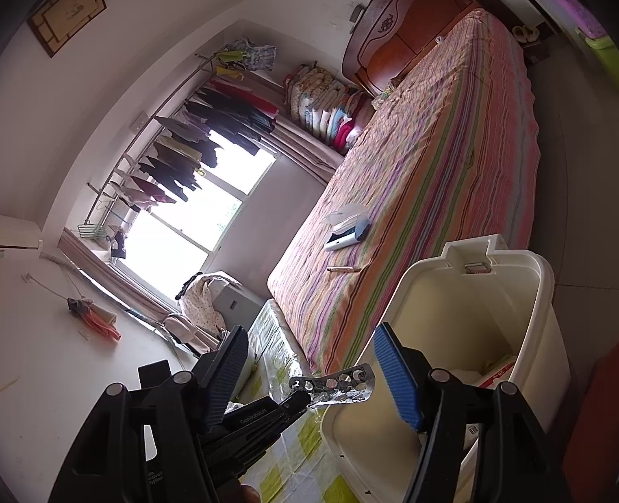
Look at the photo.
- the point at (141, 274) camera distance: 99.2 in.
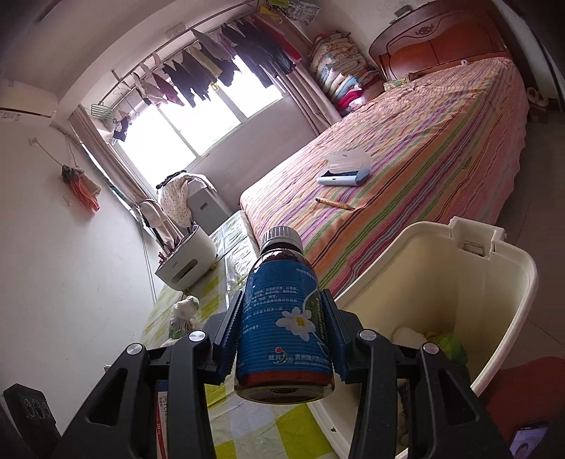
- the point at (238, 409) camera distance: 7.1 in.
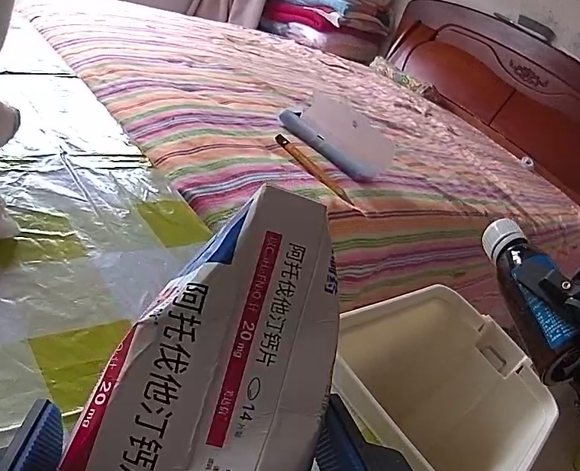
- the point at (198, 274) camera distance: 4.5 in.
